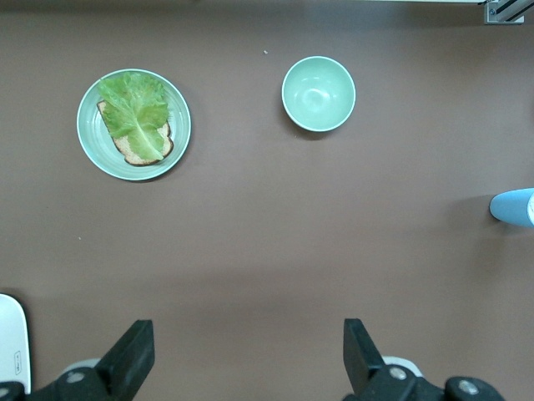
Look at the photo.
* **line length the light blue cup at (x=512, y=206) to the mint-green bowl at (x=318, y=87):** 0.431 m.
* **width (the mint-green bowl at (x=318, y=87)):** 0.133 m.
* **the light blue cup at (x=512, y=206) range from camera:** 0.606 m.
